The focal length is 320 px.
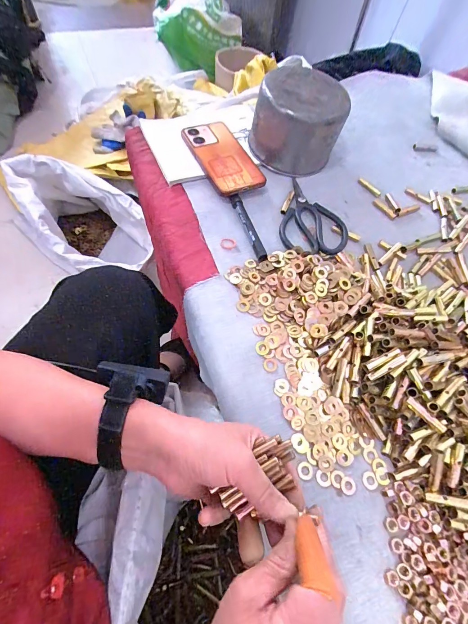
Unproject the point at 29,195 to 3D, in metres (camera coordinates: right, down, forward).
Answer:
(-0.379, -0.217, 0.591)

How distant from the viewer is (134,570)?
30.1 centimetres

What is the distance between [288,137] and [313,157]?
0.050 metres

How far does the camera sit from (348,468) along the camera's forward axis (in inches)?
12.92

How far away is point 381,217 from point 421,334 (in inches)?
8.43

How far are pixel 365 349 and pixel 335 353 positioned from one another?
0.035 metres

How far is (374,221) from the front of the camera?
487mm

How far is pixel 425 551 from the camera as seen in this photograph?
29.5 centimetres

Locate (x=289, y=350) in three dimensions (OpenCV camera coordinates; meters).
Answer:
(0.065, 0.045, 0.372)

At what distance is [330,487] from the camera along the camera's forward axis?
1.047 feet

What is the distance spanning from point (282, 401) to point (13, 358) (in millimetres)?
268

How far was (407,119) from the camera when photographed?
0.583 m

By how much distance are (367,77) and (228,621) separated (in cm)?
78.6

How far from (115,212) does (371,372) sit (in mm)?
586

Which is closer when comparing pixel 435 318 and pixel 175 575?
pixel 435 318

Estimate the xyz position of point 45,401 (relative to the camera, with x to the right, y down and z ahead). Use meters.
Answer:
(-0.162, 0.077, 0.274)

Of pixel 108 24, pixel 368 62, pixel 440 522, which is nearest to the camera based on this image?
pixel 440 522

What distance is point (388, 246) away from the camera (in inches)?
17.94

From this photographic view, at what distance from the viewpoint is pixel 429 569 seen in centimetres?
28.9

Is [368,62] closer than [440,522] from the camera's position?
No

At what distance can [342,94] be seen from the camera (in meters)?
0.445

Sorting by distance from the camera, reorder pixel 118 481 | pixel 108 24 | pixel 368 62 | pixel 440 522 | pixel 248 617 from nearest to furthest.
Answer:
1. pixel 248 617
2. pixel 440 522
3. pixel 118 481
4. pixel 368 62
5. pixel 108 24

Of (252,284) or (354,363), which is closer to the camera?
(354,363)
